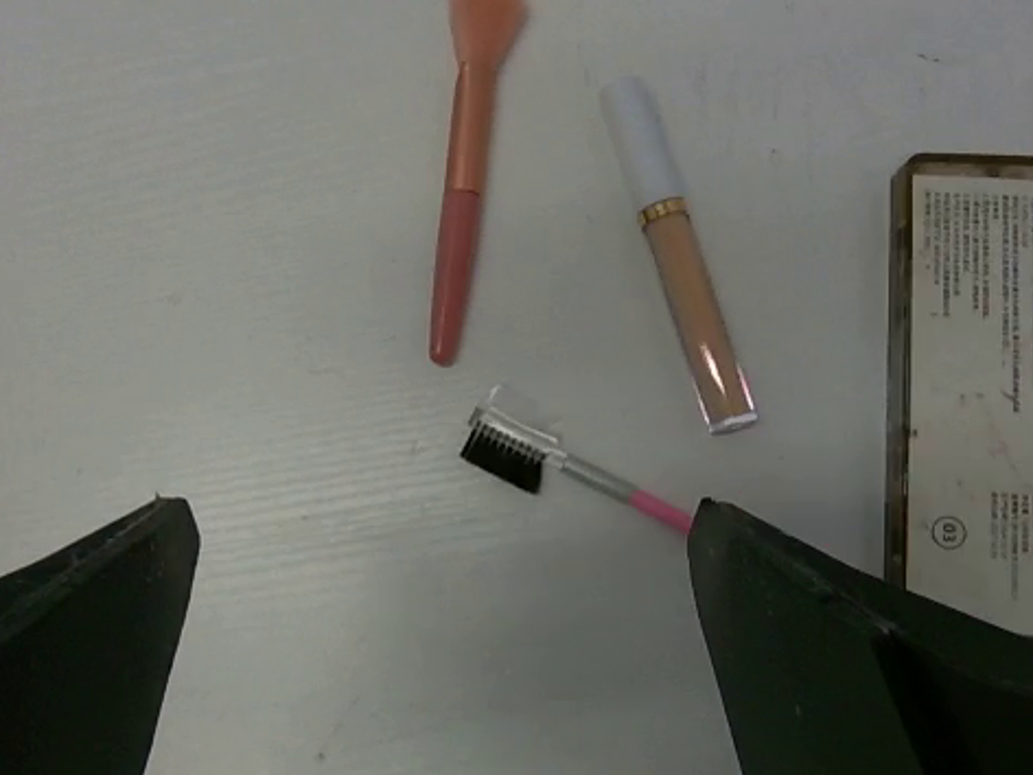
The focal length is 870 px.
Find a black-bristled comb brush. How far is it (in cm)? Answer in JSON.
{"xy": [515, 445], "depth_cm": 24.2}
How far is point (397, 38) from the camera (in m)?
0.265
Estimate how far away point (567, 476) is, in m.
0.242
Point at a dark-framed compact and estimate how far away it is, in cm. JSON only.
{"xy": [999, 392], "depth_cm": 22.3}
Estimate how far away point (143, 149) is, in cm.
27.0
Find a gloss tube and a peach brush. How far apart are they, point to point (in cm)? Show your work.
Gloss tube: pixel (681, 261), depth: about 23.7 cm
Peach brush: pixel (467, 163), depth: about 25.1 cm
Difference in the image plane: about 6.6 cm
Depth difference = 25.1 - 23.7 = 1.4 cm
Straight-line distance = sqrt(difference in the image plane^2 + depth difference^2) = sqrt(6.6^2 + 1.4^2) = 6.7 cm
